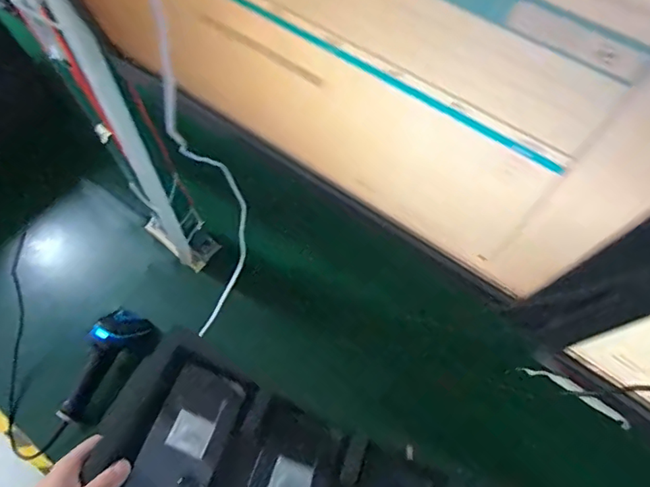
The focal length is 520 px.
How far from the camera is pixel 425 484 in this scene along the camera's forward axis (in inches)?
22.47

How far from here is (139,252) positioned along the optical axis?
0.832 meters

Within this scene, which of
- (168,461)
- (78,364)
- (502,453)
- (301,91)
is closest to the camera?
(301,91)

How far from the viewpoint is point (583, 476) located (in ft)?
1.787

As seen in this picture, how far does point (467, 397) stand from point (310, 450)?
0.182m

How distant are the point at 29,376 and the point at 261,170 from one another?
1.514 feet

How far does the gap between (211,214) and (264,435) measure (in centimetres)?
35.9

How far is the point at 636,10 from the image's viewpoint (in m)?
0.117

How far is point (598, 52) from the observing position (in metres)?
0.133

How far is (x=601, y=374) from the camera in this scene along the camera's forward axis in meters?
0.305

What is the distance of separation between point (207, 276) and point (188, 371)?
0.987 feet

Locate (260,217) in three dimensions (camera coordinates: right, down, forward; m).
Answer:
(-0.084, -0.034, 0.673)

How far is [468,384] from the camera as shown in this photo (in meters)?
0.588

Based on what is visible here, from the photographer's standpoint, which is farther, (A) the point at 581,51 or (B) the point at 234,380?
(B) the point at 234,380

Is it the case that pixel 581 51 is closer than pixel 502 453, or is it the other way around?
pixel 581 51

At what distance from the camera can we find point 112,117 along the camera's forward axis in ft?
1.762

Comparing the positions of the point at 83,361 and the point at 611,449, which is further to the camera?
the point at 83,361

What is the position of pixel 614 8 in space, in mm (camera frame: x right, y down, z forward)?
(63, -52, 120)

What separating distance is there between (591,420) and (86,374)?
24.43 inches

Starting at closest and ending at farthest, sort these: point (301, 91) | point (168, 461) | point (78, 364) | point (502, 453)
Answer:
point (301, 91) < point (168, 461) < point (502, 453) < point (78, 364)

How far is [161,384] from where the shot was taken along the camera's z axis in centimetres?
56.0

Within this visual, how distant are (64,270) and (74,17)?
1.641ft

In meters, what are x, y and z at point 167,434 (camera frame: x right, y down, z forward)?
(-0.165, 0.199, 0.534)
